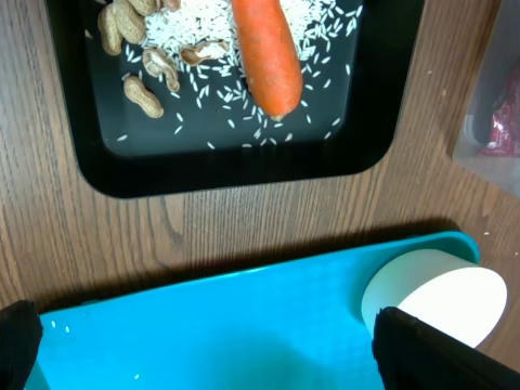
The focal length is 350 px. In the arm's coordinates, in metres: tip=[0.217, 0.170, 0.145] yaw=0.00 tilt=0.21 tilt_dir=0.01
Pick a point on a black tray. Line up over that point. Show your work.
Black tray: pixel (167, 164)
Spot straight below the gripper: (158, 147)
Offset right in the picture ~ 0.005 m
Offset up in the picture ~ -0.010 m
Picture right, in the arm's axes = (cos(yaw), sin(yaw)) = (cos(0.00), sin(0.00)) = (1.000, 0.000)
Picture up, in the arm's axes = (-sin(yaw), cos(yaw)) = (0.000, 1.000)
Move = offset right * picture right + offset up * picture up = 0.005 * (1.000, 0.000) + (-0.010) * (0.000, 1.000) = (0.005, -0.010) m
Goal = tip + move = (0.217, 0.170) + (0.005, -0.010) = (0.222, 0.160) m
Distance to move = sqrt(0.005**2 + (-0.010)**2) = 0.011 m
Lined up already (within 0.02 m)? 0.011 < 0.02, so yes
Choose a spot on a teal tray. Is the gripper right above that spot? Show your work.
Teal tray: pixel (258, 328)
Spot straight below the gripper: (158, 147)
Offset right in the picture ~ 0.083 m
Offset up in the picture ~ -0.178 m
Picture right, in the arm's axes = (cos(yaw), sin(yaw)) = (cos(0.00), sin(0.00)) = (1.000, 0.000)
Picture up, in the arm's axes = (-sin(yaw), cos(yaw)) = (0.000, 1.000)
Move = offset right * picture right + offset up * picture up = 0.083 * (1.000, 0.000) + (-0.178) * (0.000, 1.000) = (0.083, -0.178) m
Goal = tip + move = (0.217, 0.170) + (0.083, -0.178) = (0.300, -0.008) m
Distance to move = sqrt(0.083**2 + (-0.178)**2) = 0.196 m
Lined up (within 0.02 m)? 0.196 >= 0.02, so no
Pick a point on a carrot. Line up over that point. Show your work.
Carrot: pixel (268, 48)
Spot straight below the gripper: (158, 147)
Offset right in the picture ~ 0.059 m
Offset up in the picture ~ 0.062 m
Picture right, in the arm's axes = (cos(yaw), sin(yaw)) = (cos(0.00), sin(0.00)) = (1.000, 0.000)
Picture up, in the arm's axes = (-sin(yaw), cos(yaw)) = (0.000, 1.000)
Move = offset right * picture right + offset up * picture up = 0.059 * (1.000, 0.000) + 0.062 * (0.000, 1.000) = (0.059, 0.062) m
Goal = tip + move = (0.217, 0.170) + (0.059, 0.062) = (0.276, 0.232) m
Distance to move = sqrt(0.059**2 + 0.062**2) = 0.086 m
Lined up already (within 0.02 m)? 0.086 >= 0.02, so no
